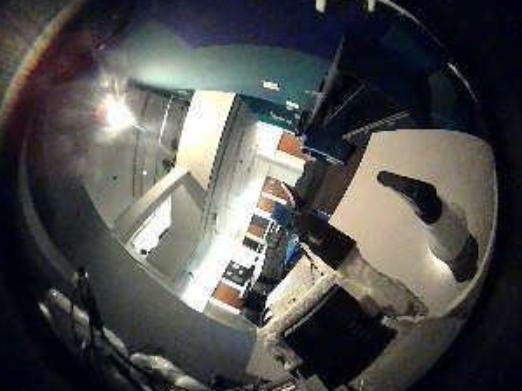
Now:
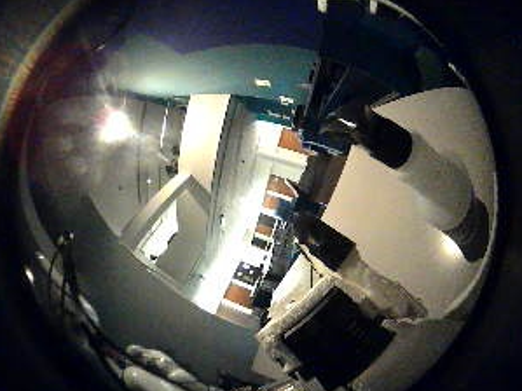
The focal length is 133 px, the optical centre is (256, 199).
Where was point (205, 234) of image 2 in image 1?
[197, 232]
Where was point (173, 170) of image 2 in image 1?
[171, 164]
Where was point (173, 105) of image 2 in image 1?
[176, 98]
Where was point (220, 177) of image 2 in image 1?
[218, 175]
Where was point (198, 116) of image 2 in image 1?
[200, 112]
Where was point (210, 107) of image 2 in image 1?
[213, 104]
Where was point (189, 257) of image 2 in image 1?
[180, 254]
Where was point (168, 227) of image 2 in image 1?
[160, 222]
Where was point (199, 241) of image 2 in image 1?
[192, 239]
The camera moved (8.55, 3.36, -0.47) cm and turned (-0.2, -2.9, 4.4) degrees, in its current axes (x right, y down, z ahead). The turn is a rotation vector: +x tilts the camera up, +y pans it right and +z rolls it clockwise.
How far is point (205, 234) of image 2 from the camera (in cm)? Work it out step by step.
In image 1: (197, 232)
Lens distortion: small
Corrected for the turn = (197, 232) rotated by (0.2, 2.9, -4.4) degrees = (208, 235)
Parallax in x = 208 − 205 = 3 px, too small to triangulate
Estimated depth ≈ 401.4 cm
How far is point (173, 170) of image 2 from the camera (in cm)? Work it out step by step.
In image 1: (171, 164)
Lens distortion: too large to triangulate
Estimated depth ≈ 423.2 cm
